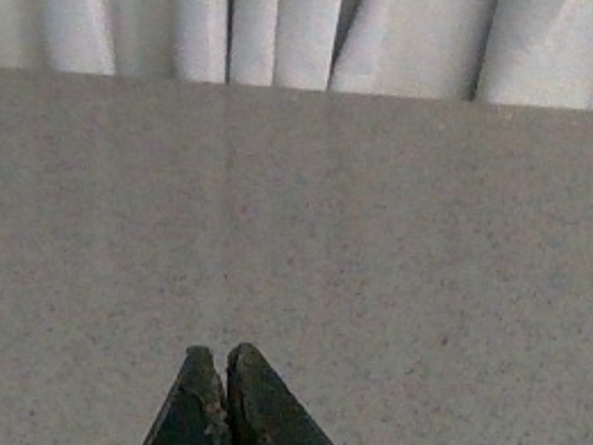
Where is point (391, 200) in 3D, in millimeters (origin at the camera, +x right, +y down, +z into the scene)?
(56, -14, 564)

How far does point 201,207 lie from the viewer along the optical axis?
0.55 m

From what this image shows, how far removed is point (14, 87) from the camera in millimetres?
664

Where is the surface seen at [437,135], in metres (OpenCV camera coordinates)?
(0.093, -0.060, 0.634)

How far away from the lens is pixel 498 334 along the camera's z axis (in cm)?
46.9

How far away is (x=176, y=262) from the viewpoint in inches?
19.63

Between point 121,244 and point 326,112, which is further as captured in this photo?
point 326,112

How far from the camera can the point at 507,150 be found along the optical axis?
621 millimetres

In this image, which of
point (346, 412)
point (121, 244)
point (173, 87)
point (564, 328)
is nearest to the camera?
point (346, 412)

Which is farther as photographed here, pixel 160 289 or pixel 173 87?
pixel 173 87

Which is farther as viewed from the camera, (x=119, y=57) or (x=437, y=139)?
(x=119, y=57)

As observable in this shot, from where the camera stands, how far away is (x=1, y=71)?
0.69 m

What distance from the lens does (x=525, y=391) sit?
43.8 cm

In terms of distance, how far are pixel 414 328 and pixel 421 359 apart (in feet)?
0.07

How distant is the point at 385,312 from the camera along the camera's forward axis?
47.7 centimetres

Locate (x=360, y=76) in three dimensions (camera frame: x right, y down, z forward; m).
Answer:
(0.044, -0.106, 0.664)

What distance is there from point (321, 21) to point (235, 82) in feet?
0.29

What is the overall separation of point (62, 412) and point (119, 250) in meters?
0.12

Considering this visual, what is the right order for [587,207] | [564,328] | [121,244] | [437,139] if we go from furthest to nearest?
[437,139] > [587,207] > [121,244] > [564,328]

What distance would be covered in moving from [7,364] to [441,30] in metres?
0.39

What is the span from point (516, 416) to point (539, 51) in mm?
292

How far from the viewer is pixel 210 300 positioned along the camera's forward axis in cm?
47.5

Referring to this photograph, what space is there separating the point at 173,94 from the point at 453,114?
200mm
